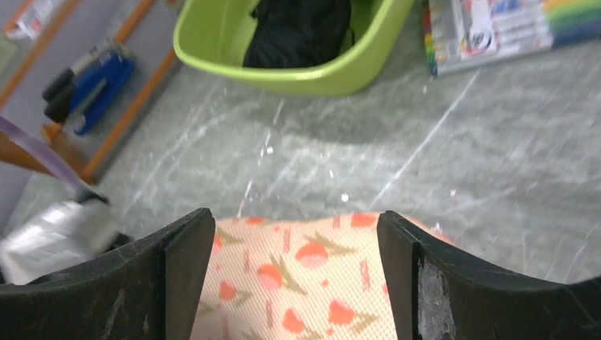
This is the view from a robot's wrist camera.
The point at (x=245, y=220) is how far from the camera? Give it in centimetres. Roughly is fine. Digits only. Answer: 34
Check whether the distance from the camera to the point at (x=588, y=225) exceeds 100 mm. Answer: Yep
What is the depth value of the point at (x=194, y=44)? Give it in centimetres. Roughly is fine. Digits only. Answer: 44
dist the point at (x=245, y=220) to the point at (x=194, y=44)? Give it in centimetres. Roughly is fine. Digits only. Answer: 24
